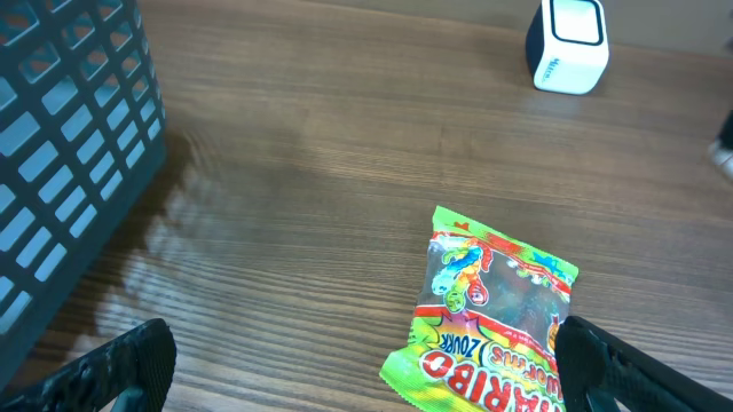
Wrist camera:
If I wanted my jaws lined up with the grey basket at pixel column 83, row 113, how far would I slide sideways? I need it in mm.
Looks like 192 millimetres to the left.
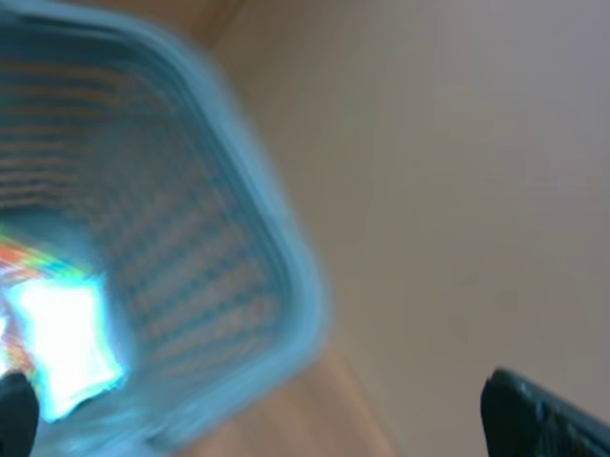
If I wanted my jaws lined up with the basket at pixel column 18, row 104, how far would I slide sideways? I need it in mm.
Looks like 196 millimetres to the left.
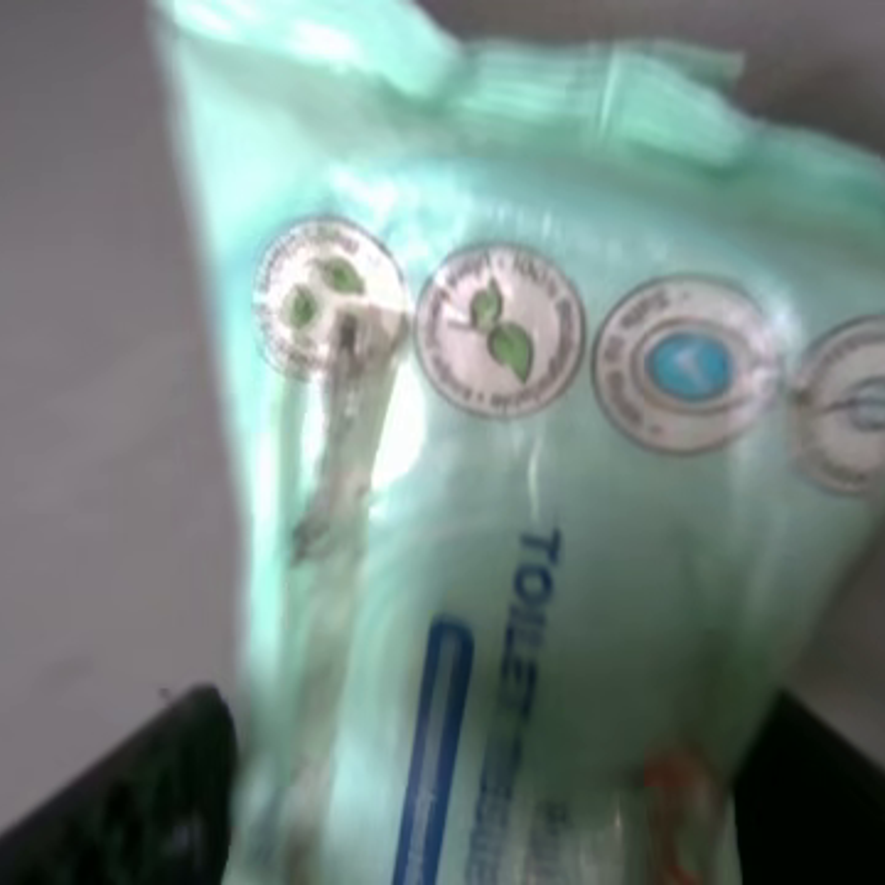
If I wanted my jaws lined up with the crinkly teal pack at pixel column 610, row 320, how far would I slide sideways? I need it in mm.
Looks like 13 millimetres to the right.
